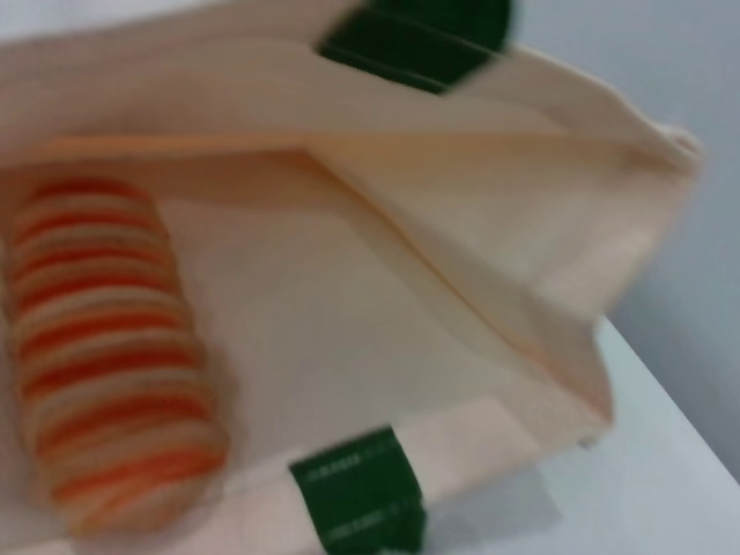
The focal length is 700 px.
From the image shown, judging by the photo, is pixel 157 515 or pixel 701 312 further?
pixel 701 312

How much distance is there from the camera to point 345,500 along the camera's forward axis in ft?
0.74

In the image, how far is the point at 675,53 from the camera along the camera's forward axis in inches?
13.87

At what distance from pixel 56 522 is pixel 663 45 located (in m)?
0.34

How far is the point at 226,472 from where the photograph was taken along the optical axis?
23.7 cm

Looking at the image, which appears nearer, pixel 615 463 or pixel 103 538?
pixel 103 538

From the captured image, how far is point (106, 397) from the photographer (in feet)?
0.68

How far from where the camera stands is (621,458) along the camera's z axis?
0.32 metres

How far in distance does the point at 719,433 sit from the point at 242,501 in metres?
0.28

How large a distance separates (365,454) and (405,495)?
0.72 inches

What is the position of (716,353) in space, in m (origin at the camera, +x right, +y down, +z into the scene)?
(0.180, 0.039, 0.376)

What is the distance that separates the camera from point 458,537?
269mm

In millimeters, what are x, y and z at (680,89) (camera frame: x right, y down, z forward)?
(151, -95, 354)

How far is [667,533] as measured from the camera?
30.3cm

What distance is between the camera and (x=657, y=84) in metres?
0.36

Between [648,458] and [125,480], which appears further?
[648,458]

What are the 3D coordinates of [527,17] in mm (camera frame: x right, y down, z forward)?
(92, -161, 433)

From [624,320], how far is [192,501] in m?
0.30

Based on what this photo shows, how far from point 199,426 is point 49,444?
42 millimetres

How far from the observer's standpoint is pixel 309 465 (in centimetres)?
23.2
